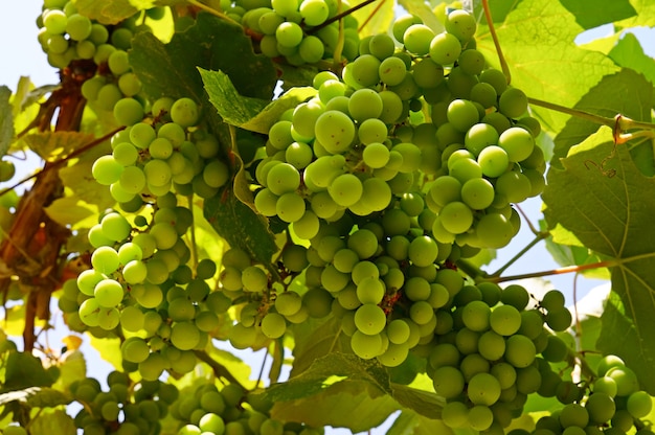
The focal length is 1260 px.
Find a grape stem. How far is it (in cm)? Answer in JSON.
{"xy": [522, 252], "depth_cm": 57.3}
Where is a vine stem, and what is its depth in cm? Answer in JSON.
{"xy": [561, 271], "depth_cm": 53.2}
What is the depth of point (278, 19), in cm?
52.2
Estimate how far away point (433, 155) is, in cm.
45.9
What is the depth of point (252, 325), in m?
0.495
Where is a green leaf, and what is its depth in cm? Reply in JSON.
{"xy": [202, 54], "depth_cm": 52.2}
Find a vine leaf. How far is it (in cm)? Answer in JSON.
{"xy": [249, 106], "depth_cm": 48.2}
